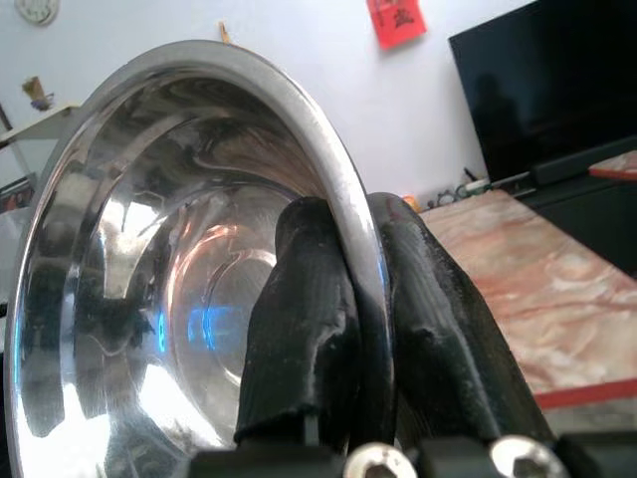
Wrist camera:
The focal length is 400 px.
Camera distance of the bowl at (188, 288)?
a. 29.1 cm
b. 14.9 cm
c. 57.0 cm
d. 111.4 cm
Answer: b. 14.9 cm
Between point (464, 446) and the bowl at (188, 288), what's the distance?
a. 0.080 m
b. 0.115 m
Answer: b. 0.115 m
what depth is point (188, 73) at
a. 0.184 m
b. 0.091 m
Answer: b. 0.091 m
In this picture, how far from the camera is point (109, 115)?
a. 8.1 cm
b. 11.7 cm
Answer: b. 11.7 cm
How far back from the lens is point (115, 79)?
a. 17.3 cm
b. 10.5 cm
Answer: b. 10.5 cm
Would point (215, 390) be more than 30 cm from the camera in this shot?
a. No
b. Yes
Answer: a. No
